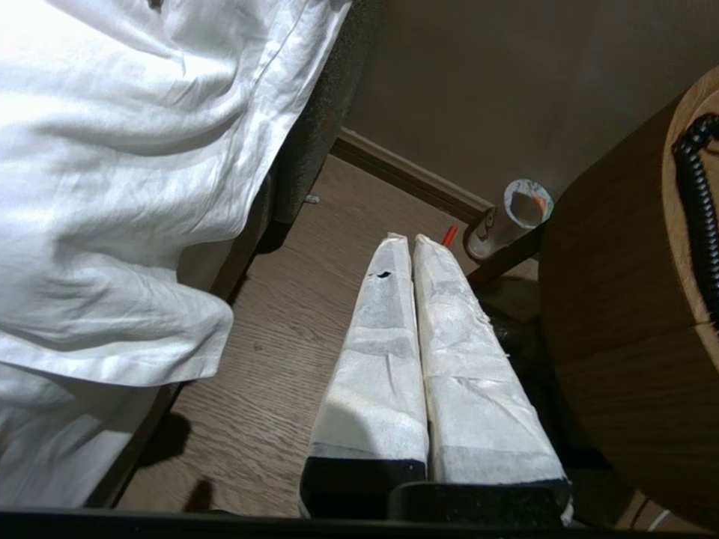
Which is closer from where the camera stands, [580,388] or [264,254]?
[580,388]

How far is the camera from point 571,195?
0.477 m

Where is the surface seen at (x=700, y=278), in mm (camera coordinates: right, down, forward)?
(223, 6, 311)

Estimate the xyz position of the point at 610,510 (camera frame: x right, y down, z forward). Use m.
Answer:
(0.479, 0.460, 0.905)

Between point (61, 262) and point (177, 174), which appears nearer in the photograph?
point (61, 262)

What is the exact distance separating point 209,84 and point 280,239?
64.1 cm

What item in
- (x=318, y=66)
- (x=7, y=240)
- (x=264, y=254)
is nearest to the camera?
(x=7, y=240)

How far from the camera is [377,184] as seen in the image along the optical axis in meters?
1.016

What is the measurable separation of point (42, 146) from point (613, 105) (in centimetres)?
70.4

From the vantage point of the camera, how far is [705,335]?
0.976 ft

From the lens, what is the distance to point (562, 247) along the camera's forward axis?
448mm

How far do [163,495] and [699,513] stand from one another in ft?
2.283

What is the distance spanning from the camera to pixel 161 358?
291mm

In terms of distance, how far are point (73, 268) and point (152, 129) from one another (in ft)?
0.270

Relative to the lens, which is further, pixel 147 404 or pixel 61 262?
pixel 147 404

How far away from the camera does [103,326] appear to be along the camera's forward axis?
256 millimetres

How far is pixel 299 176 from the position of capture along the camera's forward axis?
0.646m

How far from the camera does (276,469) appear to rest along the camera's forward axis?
31.18 inches

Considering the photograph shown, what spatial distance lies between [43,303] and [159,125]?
107 millimetres

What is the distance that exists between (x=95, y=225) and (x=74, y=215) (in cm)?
1.1

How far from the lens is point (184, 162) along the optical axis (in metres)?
0.290

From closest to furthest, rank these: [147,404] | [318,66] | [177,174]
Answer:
[177,174] → [318,66] → [147,404]

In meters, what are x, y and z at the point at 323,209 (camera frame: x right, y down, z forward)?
(-0.070, -0.118, 0.968)
